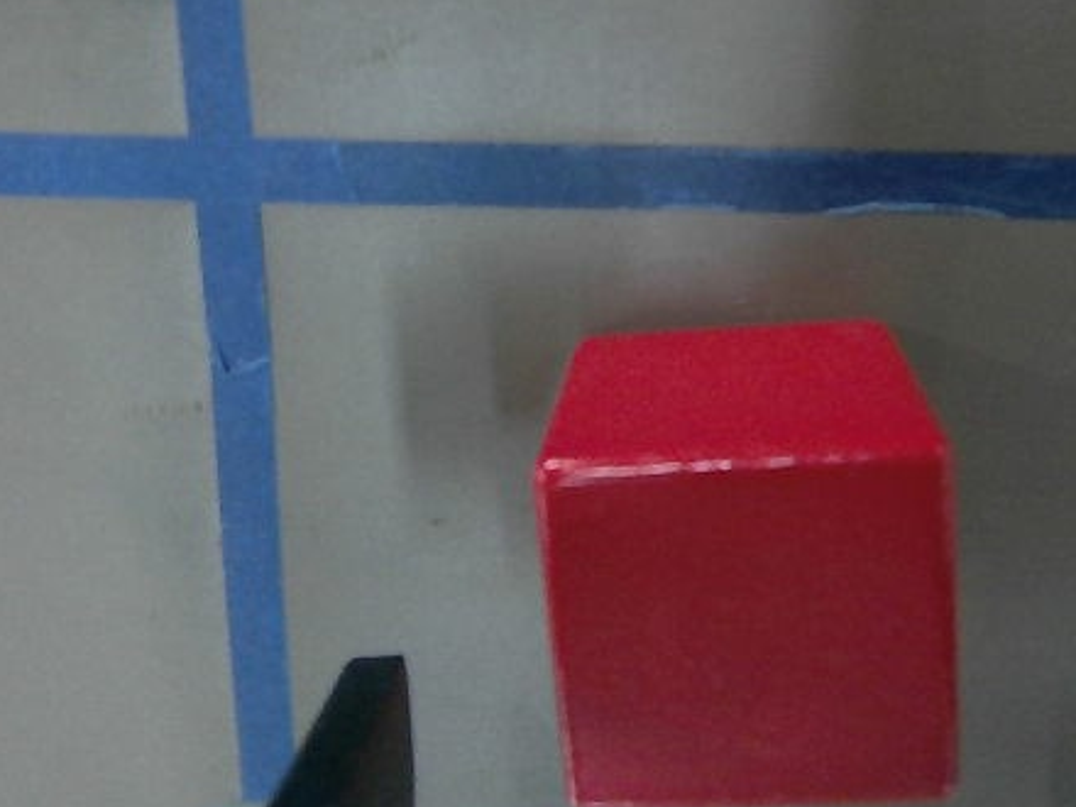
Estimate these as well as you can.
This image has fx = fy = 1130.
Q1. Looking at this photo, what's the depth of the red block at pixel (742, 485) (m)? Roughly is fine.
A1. Somewhere near 0.13 meters.

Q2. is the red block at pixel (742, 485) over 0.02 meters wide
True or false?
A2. True

